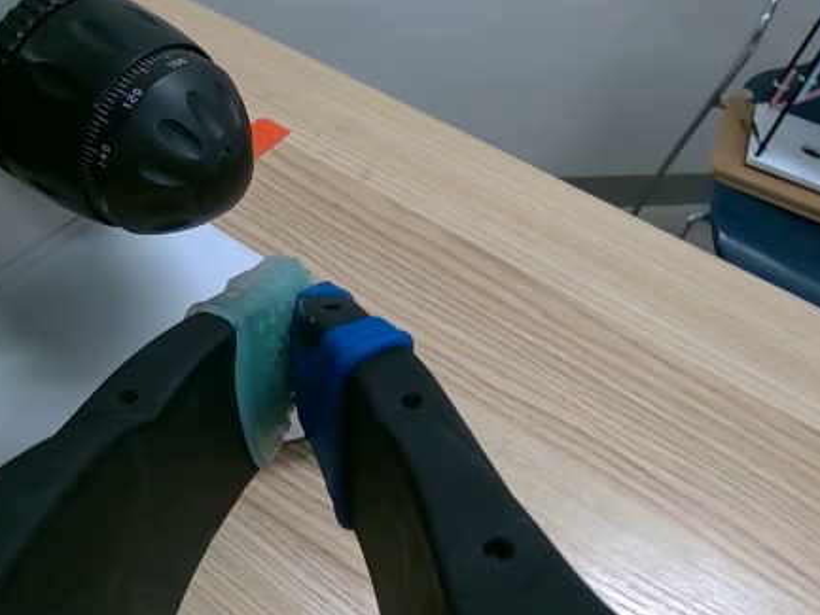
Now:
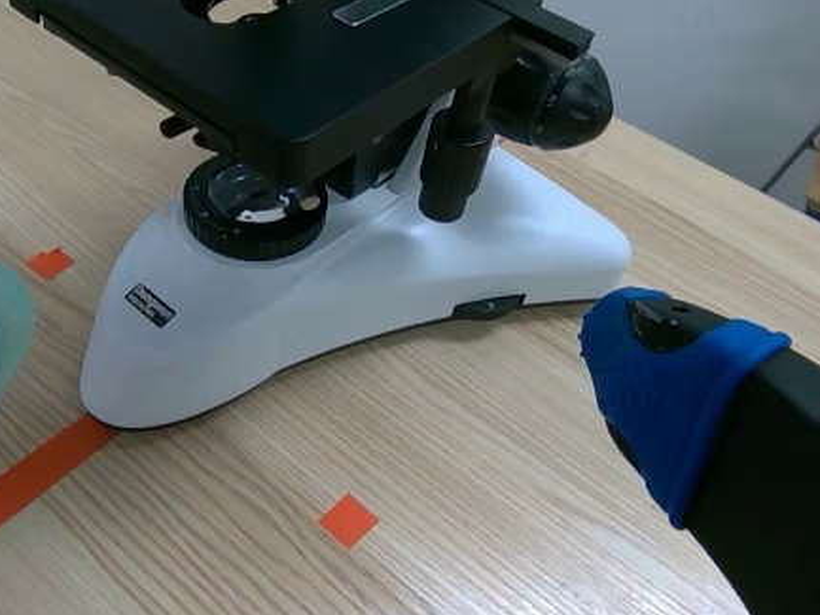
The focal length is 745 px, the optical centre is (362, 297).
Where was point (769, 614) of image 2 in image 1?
on the gripper
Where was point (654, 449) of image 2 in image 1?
on the gripper
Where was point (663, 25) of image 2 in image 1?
out of view
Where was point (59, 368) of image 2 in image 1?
out of view
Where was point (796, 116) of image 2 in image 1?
[702, 70]
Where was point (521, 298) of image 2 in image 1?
hidden
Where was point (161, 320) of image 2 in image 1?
out of view
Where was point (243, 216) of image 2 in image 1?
out of view
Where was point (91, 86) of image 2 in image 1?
out of view
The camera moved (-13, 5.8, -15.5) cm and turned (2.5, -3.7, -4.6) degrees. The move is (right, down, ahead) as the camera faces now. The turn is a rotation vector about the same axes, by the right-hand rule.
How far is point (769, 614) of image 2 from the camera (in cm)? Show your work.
In image 1: it moves with the camera, so can't triangulate
Estimated depth ≈ 8.4 cm
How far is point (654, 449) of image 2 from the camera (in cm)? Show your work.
In image 1: it moves with the camera, so can't triangulate
Estimated depth ≈ 10.2 cm
